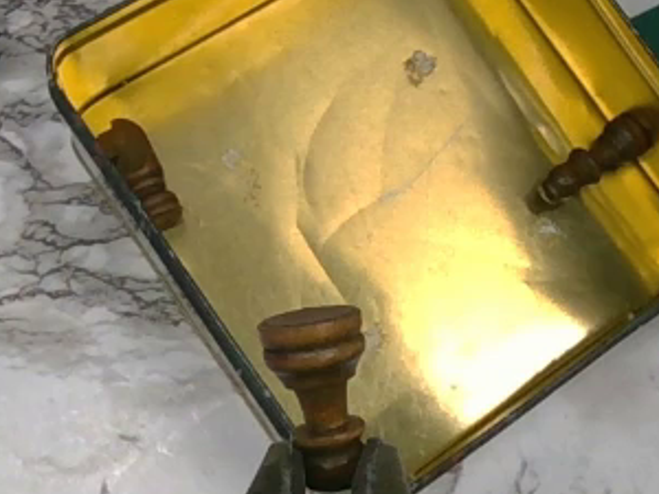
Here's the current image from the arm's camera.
1. Between point (124, 178) and point (367, 71), what's closest to the camera?
Point (124, 178)
2. Estimate, in the real 3D scene, the distance from point (124, 178) to point (328, 337).
~166 mm
3. Which object, point (273, 47) or point (328, 337), has more distance to the camera?
Point (273, 47)
4. Tell me the distance from the viewpoint to point (170, 47).
~344 mm
